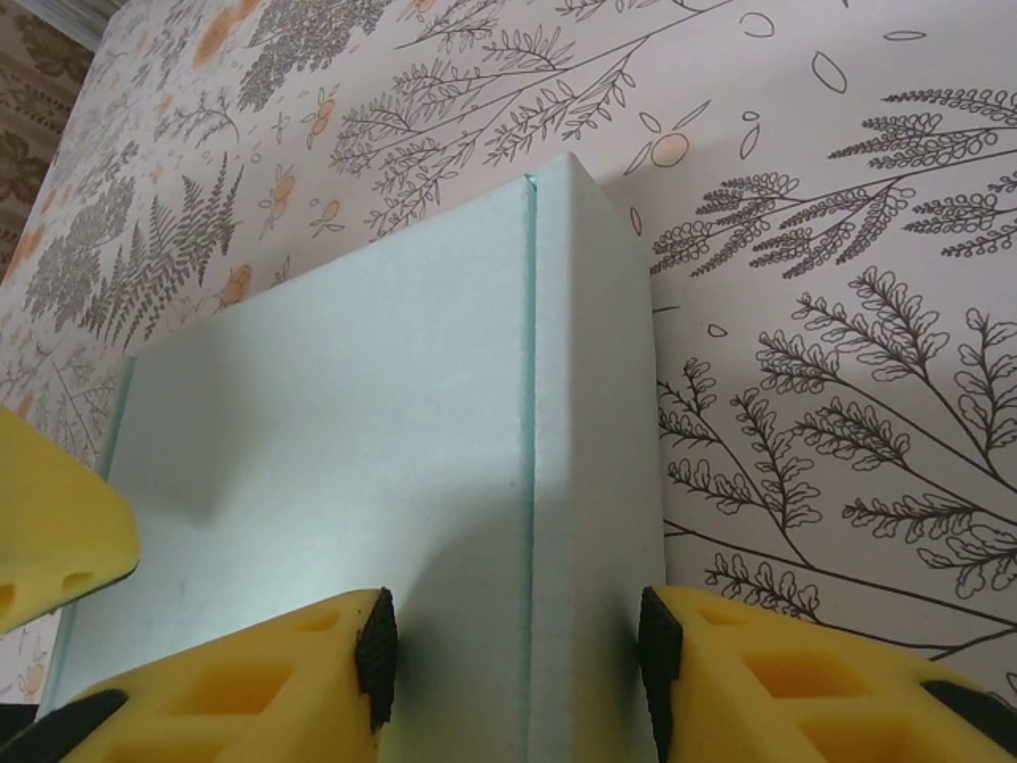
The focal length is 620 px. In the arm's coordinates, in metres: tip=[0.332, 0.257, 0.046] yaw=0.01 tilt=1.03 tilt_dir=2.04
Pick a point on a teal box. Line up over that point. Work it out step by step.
Teal box: at (421, 420)
Spot straight below the gripper: (521, 617)
Gap right in the picture ≈ -0.014 m
Gap up in the picture ≈ 0.033 m
Picture right, in the arm's axes = (cos(yaw), sin(yaw)) = (cos(0.01), sin(0.01)) = (1.000, 0.010)
Picture up, in the arm's axes = (-sin(yaw), cos(yaw)) = (-0.010, 1.000)
Move = gap right × picture right + gap up × picture up = -0.014 × (1.000, 0.010) + 0.033 × (-0.010, 1.000) = (-0.014, 0.033) m
Goal = tip + move = (0.332, 0.257) + (-0.014, 0.033) = (0.318, 0.290) m
Distance to move = √((-0.014)² + 0.033²) = 0.036 m
Lined up already (within 0.02 m)? 0.036 ≥ 0.02, so no
